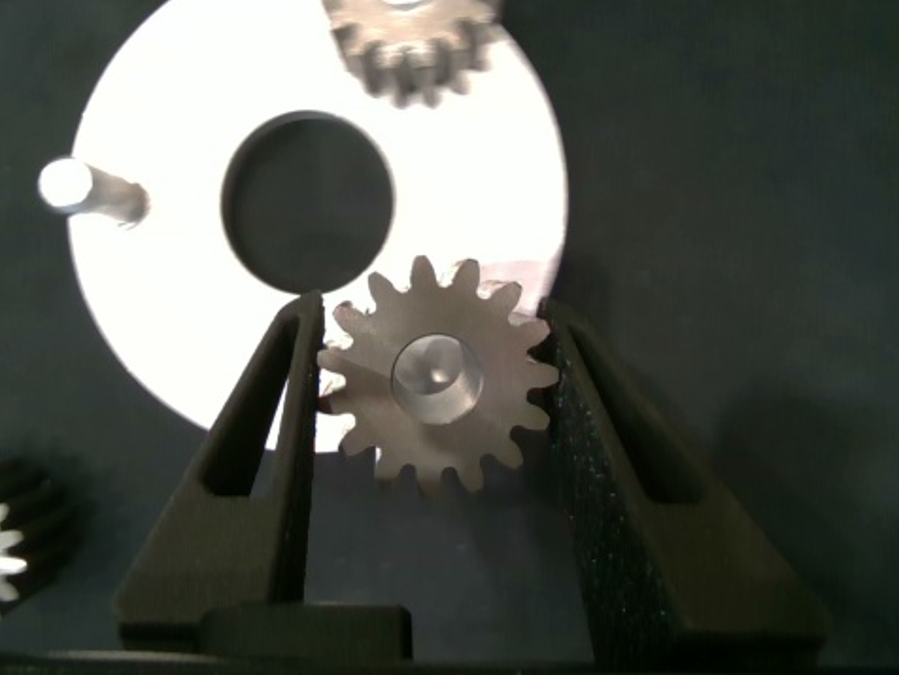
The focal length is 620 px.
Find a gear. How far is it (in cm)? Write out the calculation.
Pixel: (439, 369)
Endpoints: (433, 268), (442, 470)
Size in the image = √((442 − 433)² + (470 − 268)²) = 202 px
True size ≈ 3.6 cm
Depth = focal length × true size / size in the image = 620 × 3.6 / 202 = 11.0 cm
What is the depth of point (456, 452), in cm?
10.8
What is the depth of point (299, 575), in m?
0.08
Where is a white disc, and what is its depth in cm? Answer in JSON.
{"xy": [229, 63], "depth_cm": 16.9}
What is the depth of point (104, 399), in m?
0.18
